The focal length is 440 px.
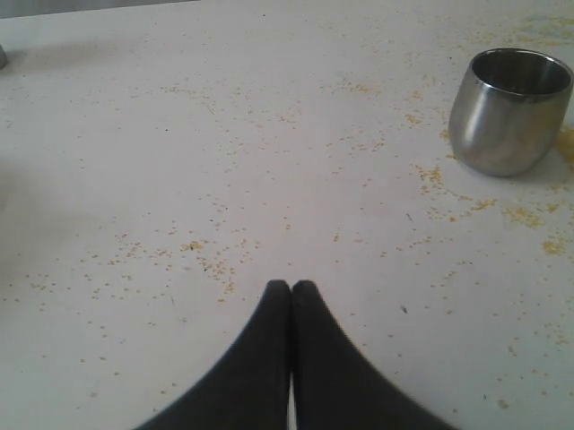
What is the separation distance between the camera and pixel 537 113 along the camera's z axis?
0.956 feet

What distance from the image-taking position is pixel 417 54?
491mm

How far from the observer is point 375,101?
1.408ft

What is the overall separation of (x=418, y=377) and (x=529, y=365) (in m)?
0.059

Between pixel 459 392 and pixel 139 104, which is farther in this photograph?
pixel 139 104

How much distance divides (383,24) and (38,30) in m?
0.466

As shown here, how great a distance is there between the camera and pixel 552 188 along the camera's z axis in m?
0.332

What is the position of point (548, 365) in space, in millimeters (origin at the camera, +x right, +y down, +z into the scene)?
(137, 89, 232)

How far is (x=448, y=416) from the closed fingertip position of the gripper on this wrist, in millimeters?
145

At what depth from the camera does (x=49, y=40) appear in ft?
1.918

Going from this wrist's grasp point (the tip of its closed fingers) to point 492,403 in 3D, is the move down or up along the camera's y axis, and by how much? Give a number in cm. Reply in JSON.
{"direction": "down", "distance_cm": 7.1}

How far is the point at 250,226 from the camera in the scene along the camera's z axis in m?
0.317

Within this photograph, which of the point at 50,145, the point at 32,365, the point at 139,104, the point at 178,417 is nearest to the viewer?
the point at 178,417

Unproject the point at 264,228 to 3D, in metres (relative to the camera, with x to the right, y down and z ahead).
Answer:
(-0.015, 0.024, 0.314)

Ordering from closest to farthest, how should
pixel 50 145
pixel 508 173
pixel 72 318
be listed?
pixel 72 318 < pixel 508 173 < pixel 50 145

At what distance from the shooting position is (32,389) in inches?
9.38

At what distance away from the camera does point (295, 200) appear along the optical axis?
13.20 inches

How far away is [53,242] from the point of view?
317 millimetres

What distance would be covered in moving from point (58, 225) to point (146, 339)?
0.130 m

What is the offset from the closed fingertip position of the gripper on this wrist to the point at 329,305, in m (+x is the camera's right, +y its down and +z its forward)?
(0.025, 0.034, 0.145)

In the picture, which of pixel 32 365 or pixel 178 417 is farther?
pixel 32 365

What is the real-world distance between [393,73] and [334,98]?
0.076m

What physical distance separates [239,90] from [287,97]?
0.054m

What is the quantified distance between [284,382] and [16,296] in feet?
0.895

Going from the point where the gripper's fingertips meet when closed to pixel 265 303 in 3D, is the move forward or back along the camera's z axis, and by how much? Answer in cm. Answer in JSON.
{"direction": "back", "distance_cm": 1.9}

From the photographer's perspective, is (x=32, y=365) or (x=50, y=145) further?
(x=50, y=145)

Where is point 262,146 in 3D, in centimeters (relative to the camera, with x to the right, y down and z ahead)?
(-2.0, -4.3, 38.8)
